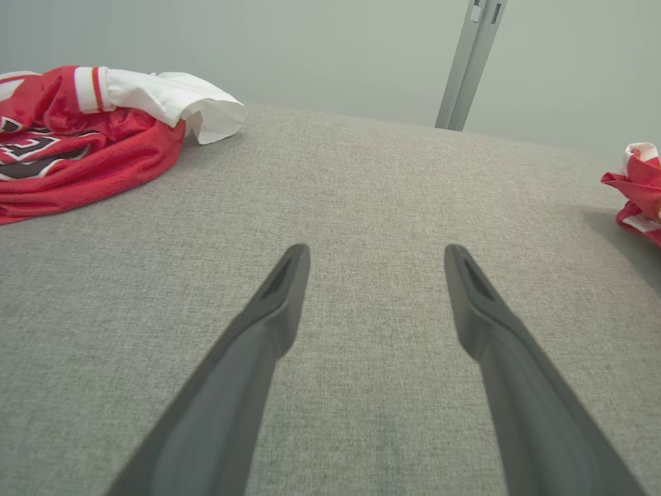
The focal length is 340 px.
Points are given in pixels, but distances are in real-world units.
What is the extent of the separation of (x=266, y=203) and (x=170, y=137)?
8.7 cm

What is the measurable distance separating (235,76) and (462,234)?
0.573 metres

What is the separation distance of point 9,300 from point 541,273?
0.992ft

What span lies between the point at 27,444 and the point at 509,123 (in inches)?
32.20

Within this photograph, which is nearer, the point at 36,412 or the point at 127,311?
the point at 36,412

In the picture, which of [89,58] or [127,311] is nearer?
[127,311]

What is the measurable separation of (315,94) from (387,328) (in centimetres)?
58.9

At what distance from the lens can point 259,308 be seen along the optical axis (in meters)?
0.085

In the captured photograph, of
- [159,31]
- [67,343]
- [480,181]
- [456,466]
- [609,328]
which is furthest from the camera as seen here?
[159,31]

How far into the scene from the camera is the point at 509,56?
58.7 centimetres

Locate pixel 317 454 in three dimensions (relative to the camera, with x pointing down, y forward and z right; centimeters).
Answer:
(8.5, 14.0, -0.5)

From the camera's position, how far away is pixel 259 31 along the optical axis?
57.7 cm

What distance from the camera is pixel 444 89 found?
2.110ft

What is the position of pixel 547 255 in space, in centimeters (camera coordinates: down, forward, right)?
(0.6, 22.5, 15.5)

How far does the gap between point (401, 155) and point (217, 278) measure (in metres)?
0.207

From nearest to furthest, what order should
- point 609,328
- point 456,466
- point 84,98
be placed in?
point 456,466, point 609,328, point 84,98

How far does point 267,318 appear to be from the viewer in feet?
0.270

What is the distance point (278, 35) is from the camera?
581 mm

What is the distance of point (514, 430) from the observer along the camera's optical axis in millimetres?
61

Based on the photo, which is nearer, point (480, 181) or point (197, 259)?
point (197, 259)

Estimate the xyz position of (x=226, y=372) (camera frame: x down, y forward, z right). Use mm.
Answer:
(25, 70, -21)

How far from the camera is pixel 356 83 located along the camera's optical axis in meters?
0.635

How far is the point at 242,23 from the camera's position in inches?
22.36
